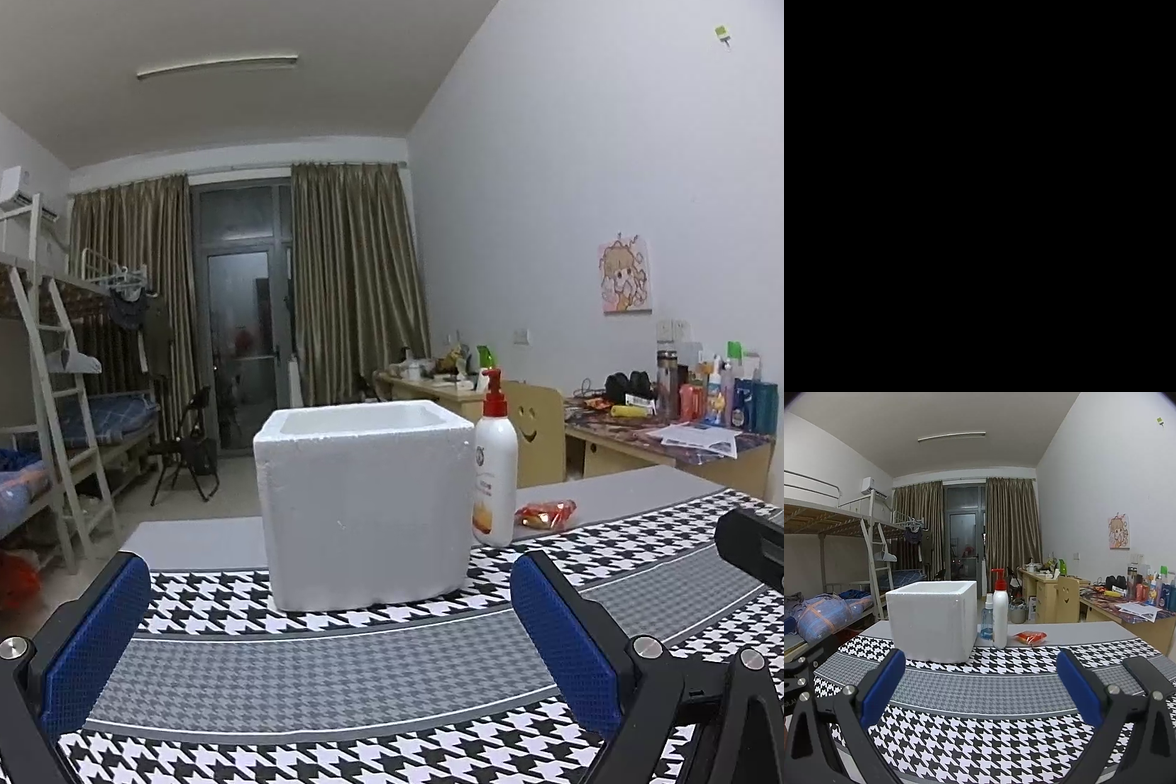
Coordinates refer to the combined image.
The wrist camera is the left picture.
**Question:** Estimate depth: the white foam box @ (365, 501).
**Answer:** 33.7 centimetres

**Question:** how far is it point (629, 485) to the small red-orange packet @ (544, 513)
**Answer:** 25.2 centimetres

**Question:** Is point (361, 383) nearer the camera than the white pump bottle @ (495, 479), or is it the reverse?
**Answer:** the white pump bottle @ (495, 479)

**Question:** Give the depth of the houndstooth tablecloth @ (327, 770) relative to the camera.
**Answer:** 17.2 centimetres

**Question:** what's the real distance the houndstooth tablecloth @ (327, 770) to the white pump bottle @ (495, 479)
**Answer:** 33.8 centimetres

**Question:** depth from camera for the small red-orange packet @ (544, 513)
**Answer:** 50.7 centimetres

